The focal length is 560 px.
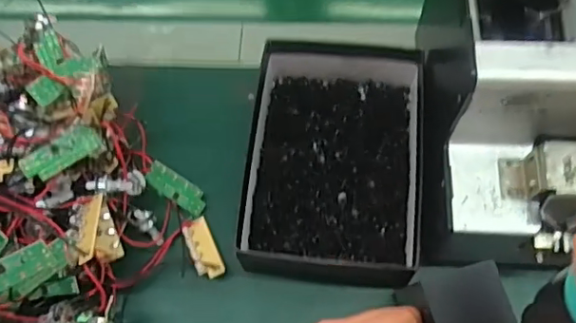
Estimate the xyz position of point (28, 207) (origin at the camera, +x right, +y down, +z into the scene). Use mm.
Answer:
(-155, 28, 334)

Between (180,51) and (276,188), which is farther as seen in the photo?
(180,51)

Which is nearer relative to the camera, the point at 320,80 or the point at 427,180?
the point at 427,180

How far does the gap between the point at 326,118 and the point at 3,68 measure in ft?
0.731

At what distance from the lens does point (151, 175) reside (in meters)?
0.400

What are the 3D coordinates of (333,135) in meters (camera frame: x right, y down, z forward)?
(0.033, -0.019, 0.414)

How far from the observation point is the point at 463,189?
12.51 inches

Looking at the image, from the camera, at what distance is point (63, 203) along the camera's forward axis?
1.146ft

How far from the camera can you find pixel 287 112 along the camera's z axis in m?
0.418

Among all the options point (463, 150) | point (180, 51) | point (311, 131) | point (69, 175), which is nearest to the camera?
point (463, 150)

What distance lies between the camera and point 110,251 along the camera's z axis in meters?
0.372

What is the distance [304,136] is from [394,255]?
0.355ft

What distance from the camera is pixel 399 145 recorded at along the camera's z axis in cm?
40.6

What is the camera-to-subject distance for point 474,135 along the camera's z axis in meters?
0.328

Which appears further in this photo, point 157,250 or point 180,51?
point 180,51

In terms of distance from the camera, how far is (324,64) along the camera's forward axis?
42.2 centimetres

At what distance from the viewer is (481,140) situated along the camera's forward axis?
0.328 meters

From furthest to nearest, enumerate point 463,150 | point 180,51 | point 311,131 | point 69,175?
point 180,51, point 311,131, point 69,175, point 463,150

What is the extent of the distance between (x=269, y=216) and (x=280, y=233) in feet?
0.046

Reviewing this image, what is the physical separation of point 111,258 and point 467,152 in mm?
238

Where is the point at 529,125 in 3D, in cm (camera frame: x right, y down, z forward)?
(13.9, -2.1, 32.1)

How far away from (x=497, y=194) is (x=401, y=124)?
0.113 m

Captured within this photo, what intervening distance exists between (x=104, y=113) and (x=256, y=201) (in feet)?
0.418
